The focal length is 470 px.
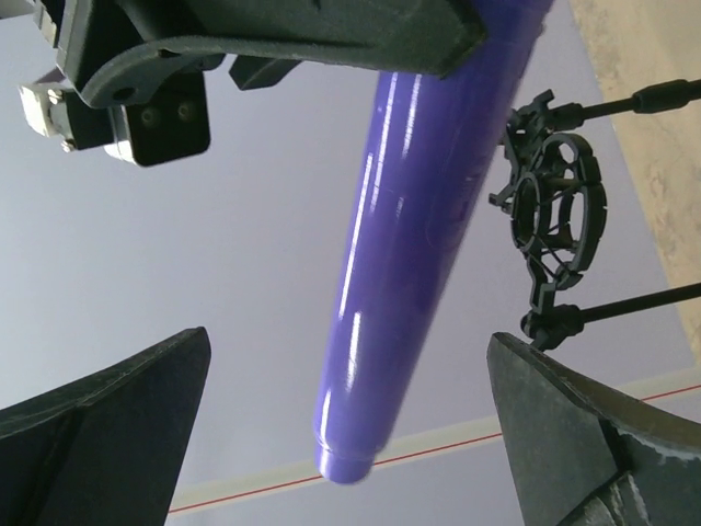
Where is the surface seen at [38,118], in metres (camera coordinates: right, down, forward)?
(-0.130, -0.060, 0.203)

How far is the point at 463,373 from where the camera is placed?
690 mm

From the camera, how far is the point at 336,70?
780 millimetres

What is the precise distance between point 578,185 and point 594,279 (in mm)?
482

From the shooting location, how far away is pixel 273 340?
721mm

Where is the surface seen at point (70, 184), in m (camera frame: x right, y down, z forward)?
(-0.464, -0.130, 0.801)

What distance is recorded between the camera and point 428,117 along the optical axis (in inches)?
4.35

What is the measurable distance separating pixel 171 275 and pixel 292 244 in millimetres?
199

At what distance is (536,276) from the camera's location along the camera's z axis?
328 millimetres

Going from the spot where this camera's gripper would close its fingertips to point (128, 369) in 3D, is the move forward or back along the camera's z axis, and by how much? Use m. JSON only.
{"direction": "back", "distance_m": 0.040}

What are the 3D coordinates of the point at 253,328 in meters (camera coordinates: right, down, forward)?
(-0.147, 0.099, 0.727)

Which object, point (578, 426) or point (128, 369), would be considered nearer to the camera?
point (578, 426)

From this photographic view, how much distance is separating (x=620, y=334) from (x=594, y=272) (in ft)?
0.32

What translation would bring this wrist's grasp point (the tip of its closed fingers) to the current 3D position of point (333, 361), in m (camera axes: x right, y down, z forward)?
(-0.005, 0.008, 0.013)

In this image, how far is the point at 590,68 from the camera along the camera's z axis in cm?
74.5

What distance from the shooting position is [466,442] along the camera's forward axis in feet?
1.50

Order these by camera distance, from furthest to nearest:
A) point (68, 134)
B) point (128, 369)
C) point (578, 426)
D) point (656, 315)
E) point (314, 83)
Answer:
point (314, 83), point (656, 315), point (68, 134), point (128, 369), point (578, 426)

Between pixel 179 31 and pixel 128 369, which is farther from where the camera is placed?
pixel 179 31

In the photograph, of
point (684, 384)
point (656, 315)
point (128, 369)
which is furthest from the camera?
point (656, 315)

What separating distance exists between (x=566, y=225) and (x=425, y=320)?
0.22 m

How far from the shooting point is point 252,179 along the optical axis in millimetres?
767

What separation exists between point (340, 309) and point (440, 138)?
6.5 centimetres

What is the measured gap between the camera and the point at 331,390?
16.6 cm

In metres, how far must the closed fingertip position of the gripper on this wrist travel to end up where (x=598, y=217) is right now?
0.19

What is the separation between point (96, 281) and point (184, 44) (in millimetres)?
740

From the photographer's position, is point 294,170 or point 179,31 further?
point 294,170

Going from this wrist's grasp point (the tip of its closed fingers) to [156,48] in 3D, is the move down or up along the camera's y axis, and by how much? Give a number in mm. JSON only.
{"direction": "up", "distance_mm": 83}
